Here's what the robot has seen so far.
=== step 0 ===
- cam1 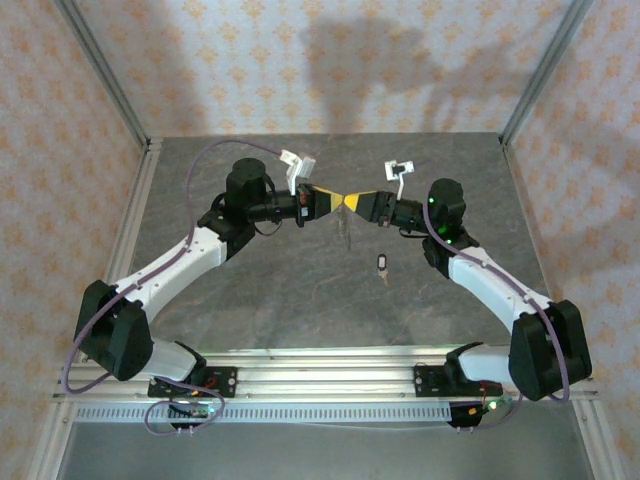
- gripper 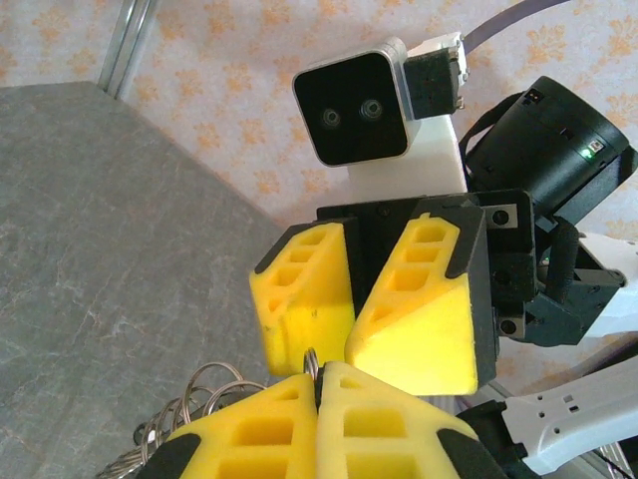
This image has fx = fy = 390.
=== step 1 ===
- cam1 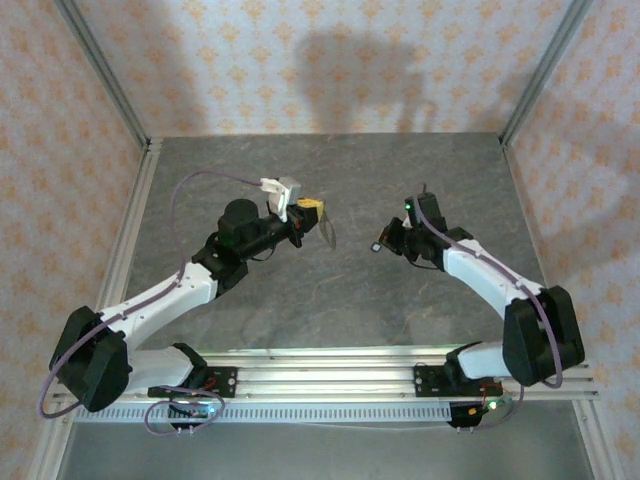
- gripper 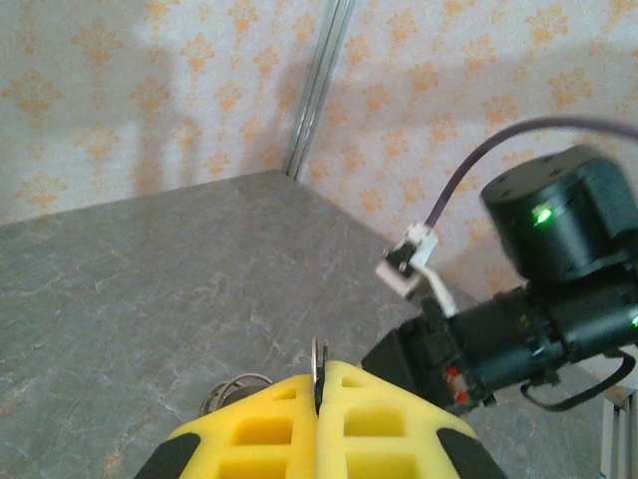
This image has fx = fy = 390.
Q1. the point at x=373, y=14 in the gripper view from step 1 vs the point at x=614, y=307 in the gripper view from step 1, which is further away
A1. point at x=373, y=14 in the gripper view from step 1

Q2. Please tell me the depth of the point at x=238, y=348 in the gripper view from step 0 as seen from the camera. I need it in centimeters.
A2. 47.3

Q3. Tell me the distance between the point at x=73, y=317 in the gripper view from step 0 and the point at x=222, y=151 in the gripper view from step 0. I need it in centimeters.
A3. 43.2

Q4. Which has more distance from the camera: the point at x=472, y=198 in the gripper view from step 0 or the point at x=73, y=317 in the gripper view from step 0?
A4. point at x=73, y=317 in the gripper view from step 0

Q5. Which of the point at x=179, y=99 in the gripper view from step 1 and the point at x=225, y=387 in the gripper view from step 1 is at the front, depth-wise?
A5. point at x=225, y=387 in the gripper view from step 1

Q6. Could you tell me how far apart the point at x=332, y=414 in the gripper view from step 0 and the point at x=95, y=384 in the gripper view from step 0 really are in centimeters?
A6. 36.4

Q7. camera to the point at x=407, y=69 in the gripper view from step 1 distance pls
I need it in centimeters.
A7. 68.5

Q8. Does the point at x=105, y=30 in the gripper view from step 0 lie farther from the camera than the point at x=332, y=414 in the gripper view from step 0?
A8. Yes.

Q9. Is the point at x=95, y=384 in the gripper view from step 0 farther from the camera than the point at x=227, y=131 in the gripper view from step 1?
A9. No.

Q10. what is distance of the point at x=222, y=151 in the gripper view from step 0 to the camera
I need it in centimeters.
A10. 73.4

